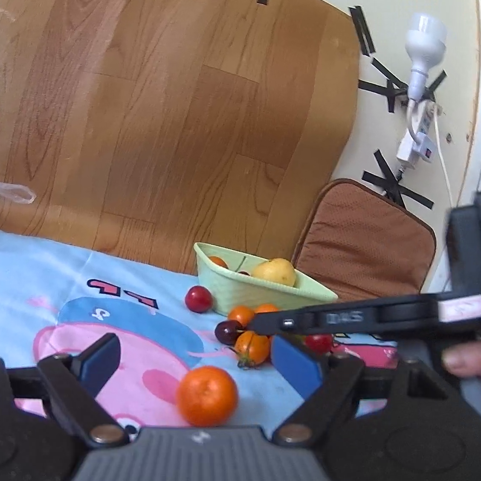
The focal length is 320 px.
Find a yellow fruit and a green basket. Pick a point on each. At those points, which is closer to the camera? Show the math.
Yellow fruit: at (276, 270), depth ≈ 44.4 cm
Green basket: at (231, 288), depth ≈ 33.4 cm
Compare the depths: 33.4 < 44.4
Closer to the camera: green basket
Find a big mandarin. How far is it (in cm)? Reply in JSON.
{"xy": [208, 392], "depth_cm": 17.6}
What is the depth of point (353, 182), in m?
0.518
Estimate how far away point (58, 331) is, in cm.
22.6
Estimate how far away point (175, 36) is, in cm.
38.7
